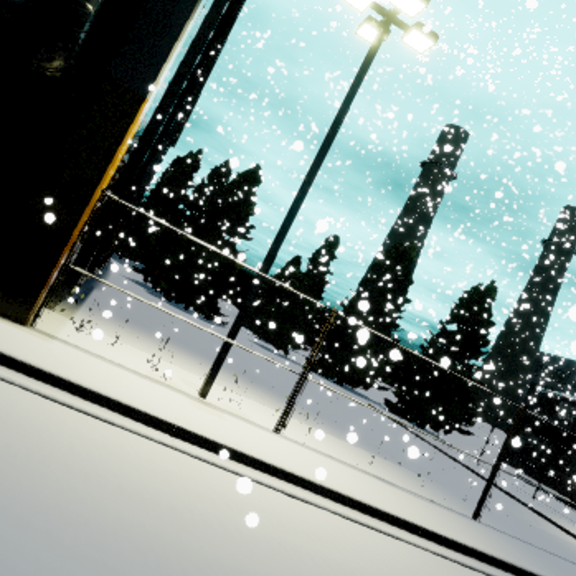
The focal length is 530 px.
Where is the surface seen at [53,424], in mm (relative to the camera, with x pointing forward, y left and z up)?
(6750, 2996, -1735)

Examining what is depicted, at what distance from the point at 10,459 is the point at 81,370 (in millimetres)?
3594

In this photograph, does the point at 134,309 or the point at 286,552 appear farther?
the point at 134,309

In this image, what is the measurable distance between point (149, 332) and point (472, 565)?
12.7m

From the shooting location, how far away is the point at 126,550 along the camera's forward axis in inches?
190

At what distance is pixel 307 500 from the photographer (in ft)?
29.0

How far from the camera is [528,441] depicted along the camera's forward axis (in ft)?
166

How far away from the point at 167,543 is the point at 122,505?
676 millimetres

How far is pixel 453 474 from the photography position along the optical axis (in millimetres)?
21921

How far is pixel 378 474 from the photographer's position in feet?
42.5

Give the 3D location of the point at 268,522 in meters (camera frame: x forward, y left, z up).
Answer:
(7.19, 0.27, -3.10)

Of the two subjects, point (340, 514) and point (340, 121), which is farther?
point (340, 121)

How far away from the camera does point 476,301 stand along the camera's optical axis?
4205 cm

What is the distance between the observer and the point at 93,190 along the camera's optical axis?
998 centimetres

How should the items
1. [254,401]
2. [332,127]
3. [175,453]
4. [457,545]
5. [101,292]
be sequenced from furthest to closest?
1. [101,292]
2. [254,401]
3. [332,127]
4. [457,545]
5. [175,453]

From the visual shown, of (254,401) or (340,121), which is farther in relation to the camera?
(254,401)

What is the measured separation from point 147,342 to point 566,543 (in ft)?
47.8

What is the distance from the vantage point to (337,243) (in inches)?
1812

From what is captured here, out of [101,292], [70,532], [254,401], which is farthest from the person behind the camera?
[101,292]

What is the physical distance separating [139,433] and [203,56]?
26.9 m

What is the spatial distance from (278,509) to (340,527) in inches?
50.0

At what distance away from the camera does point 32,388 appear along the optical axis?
747 centimetres

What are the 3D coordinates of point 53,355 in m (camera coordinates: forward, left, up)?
(8.88, 3.96, -1.13)
